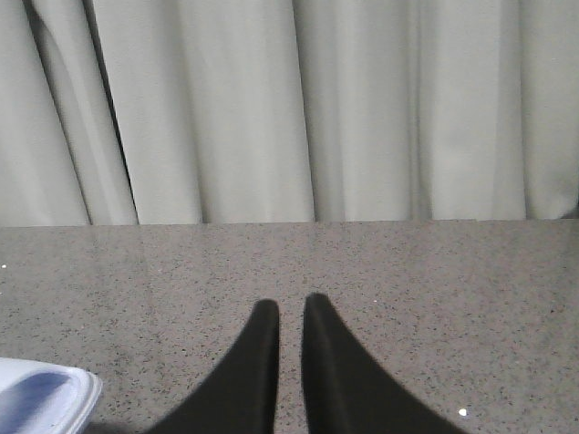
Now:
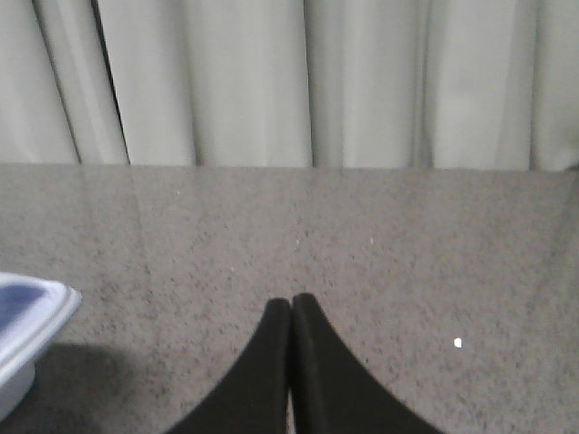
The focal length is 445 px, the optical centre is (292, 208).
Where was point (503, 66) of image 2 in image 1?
[493, 123]
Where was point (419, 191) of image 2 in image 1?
[420, 245]
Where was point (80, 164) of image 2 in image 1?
[92, 226]
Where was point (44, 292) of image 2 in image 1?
[66, 378]
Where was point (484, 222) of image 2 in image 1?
[484, 276]
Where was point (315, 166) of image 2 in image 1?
[317, 221]
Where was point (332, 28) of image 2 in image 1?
[328, 93]
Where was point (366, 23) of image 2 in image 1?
[360, 88]
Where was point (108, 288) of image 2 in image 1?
[123, 361]
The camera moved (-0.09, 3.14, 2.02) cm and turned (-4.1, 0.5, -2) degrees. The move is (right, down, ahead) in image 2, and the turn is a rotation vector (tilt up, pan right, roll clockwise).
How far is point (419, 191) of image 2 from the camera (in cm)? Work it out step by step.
Match in image 1: (420, 245)
Lens distortion: small
With the camera's turn undone = (420, 245) rotated by (4.1, -0.5, 2) degrees = (415, 217)
Parallax in y = 217 - 191 = 26 px
Pixels from centre = 217 - 208 = 9 px
Depth = (focal length × move down - pixels from centre × move ahead) / parallax = (445 × 3.14 - 9 × 2.02) / 26 = (1397.3 - 18.18) / 26 = 1379.12 / 26 = 53.0 cm
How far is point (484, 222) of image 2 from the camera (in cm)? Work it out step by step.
Match in image 1: (484, 276)
Lens distortion: small
With the camera's turn undone = (484, 276) rotated by (4.1, -0.5, 2) degrees = (476, 250)
Parallax in y = 250 - 222 = 28 px
Pixels from centre = 250 - 208 = 42 px
Depth = (focal length × move down - pixels from centre × move ahead) / parallax = (445 × 3.14 - 42 × 2.02) / 28 = (1397.3 - 84.84) / 28 = 1312.46 / 28 = 46.9 cm
